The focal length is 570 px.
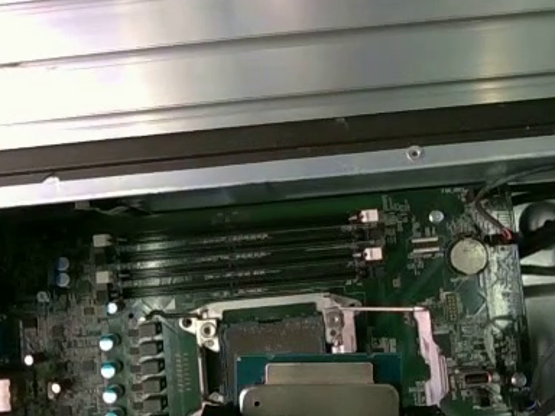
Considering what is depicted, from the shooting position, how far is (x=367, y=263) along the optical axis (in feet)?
1.02

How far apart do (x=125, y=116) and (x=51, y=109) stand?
1.90 inches

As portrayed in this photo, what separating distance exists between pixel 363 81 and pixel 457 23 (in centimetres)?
7.1

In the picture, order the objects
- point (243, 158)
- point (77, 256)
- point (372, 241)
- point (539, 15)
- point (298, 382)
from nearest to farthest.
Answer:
point (298, 382) < point (243, 158) < point (372, 241) < point (77, 256) < point (539, 15)

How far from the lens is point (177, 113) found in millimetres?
360

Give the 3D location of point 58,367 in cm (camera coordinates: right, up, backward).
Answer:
(-12.4, -9.1, -32.5)

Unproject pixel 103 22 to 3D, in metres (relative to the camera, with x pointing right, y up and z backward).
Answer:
(-0.112, 0.120, -0.369)

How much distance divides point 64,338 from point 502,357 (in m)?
0.25

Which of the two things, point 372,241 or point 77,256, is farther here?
point 77,256

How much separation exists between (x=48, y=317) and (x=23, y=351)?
2.4 cm

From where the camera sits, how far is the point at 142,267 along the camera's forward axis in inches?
12.83

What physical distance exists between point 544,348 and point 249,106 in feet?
0.75

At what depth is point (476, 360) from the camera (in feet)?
1.04

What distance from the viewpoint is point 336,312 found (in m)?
0.31

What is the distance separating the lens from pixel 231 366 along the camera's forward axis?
0.32 meters

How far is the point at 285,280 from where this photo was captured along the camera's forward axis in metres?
0.32

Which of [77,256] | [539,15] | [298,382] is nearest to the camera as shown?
[298,382]

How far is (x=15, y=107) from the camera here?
366mm

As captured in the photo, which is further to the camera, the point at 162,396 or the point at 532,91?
the point at 532,91

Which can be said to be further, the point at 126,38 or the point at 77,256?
the point at 126,38

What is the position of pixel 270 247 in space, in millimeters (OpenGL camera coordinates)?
(-4, -22, -325)

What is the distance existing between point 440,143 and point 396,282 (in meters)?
0.16

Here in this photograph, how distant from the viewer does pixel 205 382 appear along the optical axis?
317 mm
